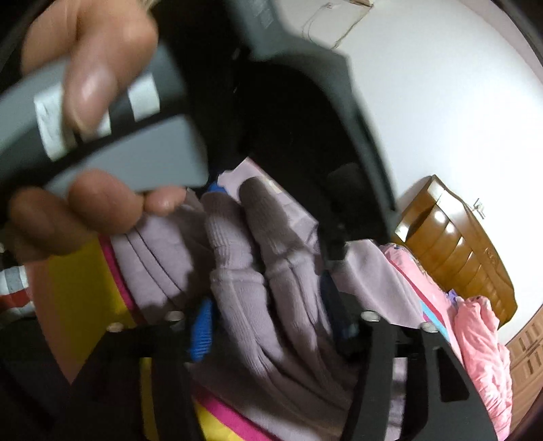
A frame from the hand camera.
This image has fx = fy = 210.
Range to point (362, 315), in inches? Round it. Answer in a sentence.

Point (362, 315) sits 3 inches from the camera.

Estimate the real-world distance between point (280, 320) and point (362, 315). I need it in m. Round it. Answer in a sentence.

A straight line from point (280, 320) to point (362, 315) would be 0.04 metres long.

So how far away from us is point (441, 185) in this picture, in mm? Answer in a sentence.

The estimated depth of point (441, 185) from the camera is 1141 millimetres.

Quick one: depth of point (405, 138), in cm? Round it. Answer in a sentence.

The z-distance from the camera to point (405, 138) is 125 centimetres.

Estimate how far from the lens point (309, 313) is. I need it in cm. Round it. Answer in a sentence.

From the viewpoint of this photo, point (309, 313) is 9 centimetres away.

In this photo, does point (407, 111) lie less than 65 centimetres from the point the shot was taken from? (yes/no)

no

